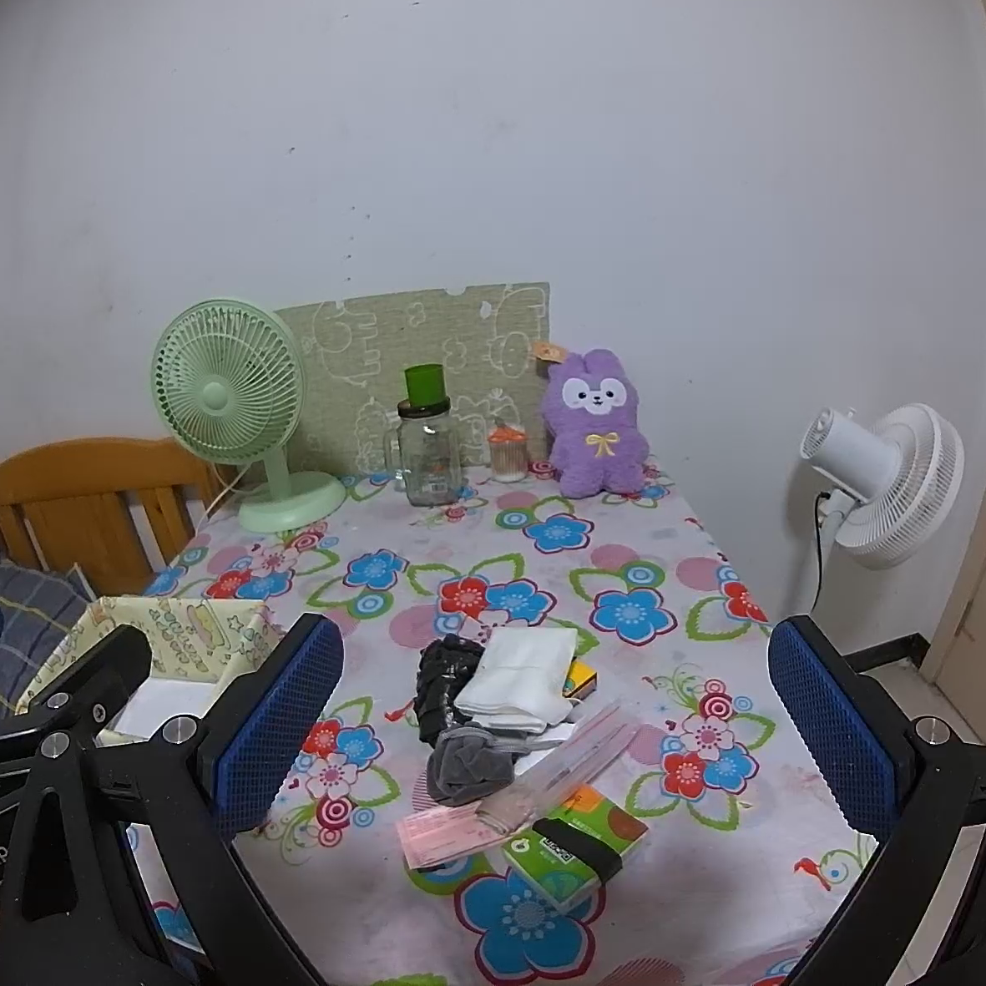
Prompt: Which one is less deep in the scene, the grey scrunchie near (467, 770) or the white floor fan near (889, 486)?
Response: The closer one is the grey scrunchie.

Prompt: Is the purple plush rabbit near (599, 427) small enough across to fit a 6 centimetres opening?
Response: no

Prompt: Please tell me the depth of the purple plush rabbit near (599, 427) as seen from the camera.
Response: It's roughly 69.6 centimetres from the lens.

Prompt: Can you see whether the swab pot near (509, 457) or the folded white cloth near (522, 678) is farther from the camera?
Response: It's the swab pot.

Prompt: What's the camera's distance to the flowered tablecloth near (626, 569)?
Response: Estimated at 53.7 centimetres.

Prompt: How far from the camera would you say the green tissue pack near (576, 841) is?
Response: Depth: 23.7 centimetres.

